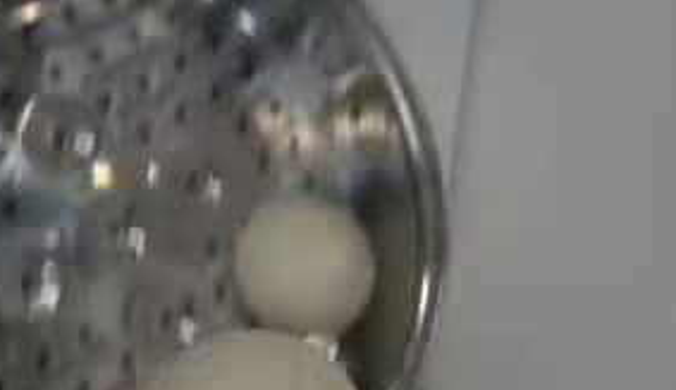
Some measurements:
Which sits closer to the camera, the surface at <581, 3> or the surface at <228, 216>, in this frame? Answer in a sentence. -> Depth-wise, of the surface at <581, 3> and the surface at <228, 216>, the nearer is the surface at <228, 216>.
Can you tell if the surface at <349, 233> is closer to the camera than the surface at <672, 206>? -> yes
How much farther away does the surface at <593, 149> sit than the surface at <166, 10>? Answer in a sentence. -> Behind the surface at <166, 10>, at a greater camera distance, sits the surface at <593, 149>, by 0.211 m.
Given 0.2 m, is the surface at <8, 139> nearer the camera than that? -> no
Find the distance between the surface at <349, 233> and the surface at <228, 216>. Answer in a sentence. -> From the surface at <349, 233> to the surface at <228, 216> it is 0.062 m.
